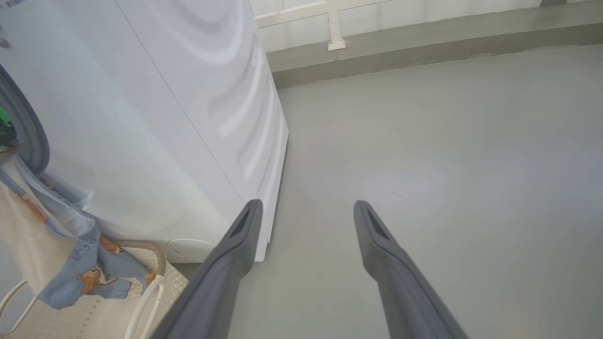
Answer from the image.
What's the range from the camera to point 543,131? 22.2 inches
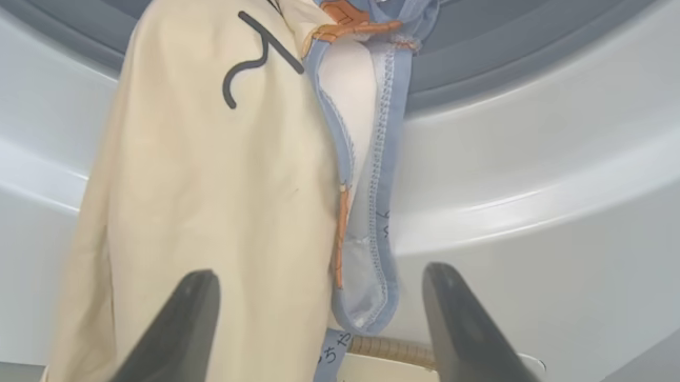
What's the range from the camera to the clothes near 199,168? 8.1 inches
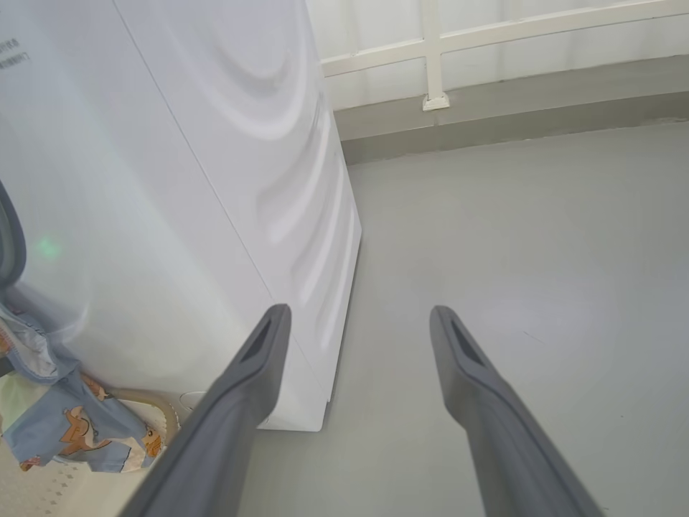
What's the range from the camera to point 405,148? 38.8 inches
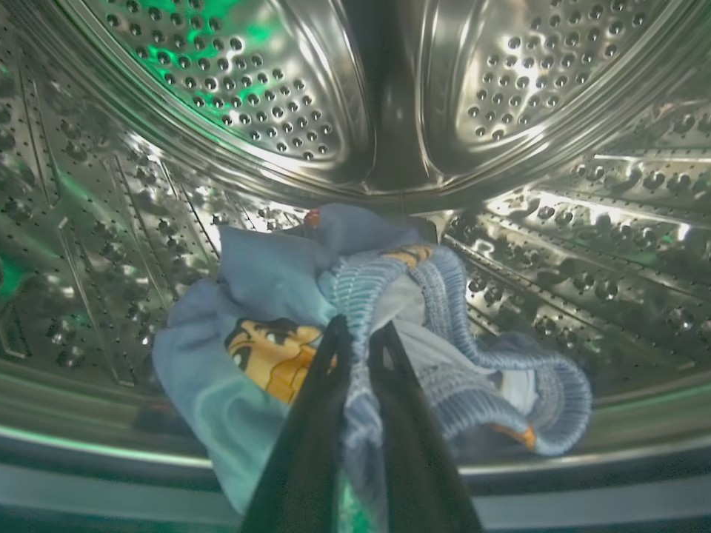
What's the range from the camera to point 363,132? 13.3 inches
